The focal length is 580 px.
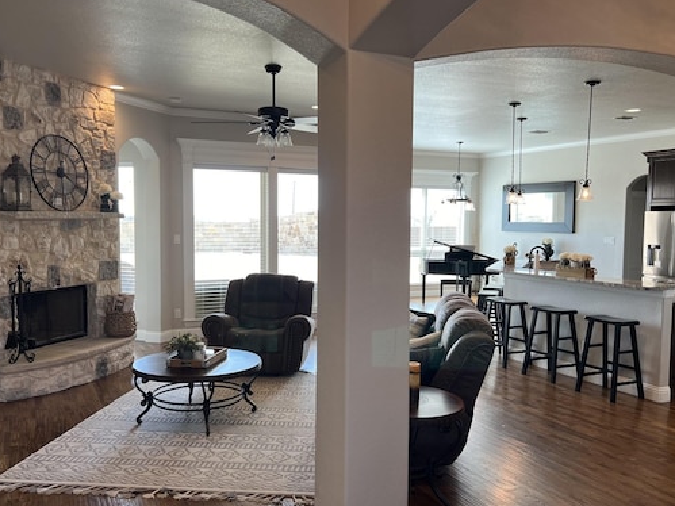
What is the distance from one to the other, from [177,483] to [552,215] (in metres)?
8.45

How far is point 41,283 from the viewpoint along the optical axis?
566cm

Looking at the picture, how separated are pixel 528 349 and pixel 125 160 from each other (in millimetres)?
5728

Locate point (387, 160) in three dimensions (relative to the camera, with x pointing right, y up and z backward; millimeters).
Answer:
(222, 409, -2593)

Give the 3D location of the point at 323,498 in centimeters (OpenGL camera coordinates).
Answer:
(-6, -117, -274)

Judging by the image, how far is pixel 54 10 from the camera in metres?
3.94

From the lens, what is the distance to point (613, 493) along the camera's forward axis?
11.3 ft

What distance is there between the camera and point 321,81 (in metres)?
2.75

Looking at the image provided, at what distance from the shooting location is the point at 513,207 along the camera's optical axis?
1108 centimetres

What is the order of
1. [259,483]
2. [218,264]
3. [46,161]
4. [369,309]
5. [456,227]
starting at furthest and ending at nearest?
[456,227], [218,264], [46,161], [259,483], [369,309]

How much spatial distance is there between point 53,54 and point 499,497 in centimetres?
491

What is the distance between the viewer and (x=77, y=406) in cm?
501

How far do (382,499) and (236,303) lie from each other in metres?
4.06

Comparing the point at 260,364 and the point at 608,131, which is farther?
the point at 608,131

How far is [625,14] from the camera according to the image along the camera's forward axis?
10.2 ft

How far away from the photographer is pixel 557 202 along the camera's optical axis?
10091 mm

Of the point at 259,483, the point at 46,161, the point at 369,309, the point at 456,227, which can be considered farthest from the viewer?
the point at 456,227

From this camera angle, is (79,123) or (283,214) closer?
(79,123)

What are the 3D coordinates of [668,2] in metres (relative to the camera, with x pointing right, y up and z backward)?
(1.83, 1.38, -3.24)

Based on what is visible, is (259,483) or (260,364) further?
(260,364)

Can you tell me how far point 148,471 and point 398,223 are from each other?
2.40 metres

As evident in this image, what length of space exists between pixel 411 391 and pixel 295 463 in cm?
117

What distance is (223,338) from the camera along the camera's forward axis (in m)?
5.89
